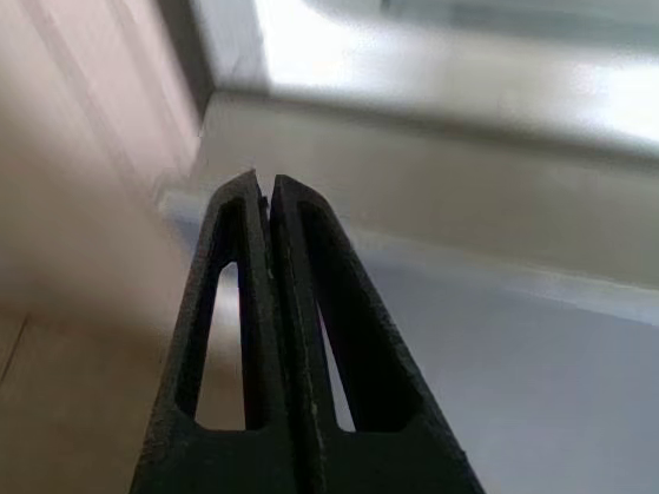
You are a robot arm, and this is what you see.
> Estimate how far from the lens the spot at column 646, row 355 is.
35 cm
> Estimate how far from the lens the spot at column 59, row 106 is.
43 cm
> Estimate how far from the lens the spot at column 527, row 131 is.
33 cm
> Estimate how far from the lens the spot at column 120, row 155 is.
48 cm
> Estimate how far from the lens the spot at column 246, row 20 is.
31 cm
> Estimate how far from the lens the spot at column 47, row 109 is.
44 cm
